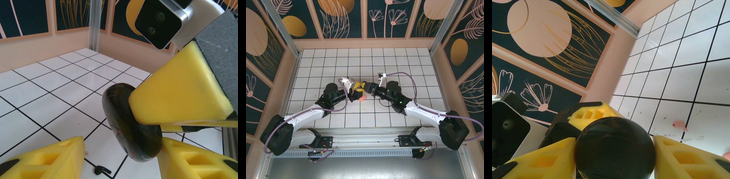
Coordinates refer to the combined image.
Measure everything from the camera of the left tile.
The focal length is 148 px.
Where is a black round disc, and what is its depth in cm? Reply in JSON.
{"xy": [124, 123], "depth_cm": 7.3}
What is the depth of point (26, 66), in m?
0.559
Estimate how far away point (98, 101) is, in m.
0.458
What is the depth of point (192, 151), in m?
0.071
